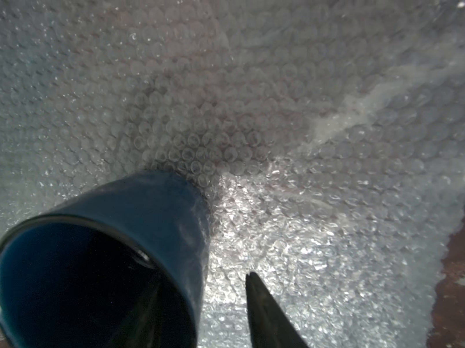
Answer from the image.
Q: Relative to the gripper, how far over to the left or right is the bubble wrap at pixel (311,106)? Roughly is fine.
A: 7 cm to the right
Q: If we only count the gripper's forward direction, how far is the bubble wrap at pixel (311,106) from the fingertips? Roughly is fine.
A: 7 cm
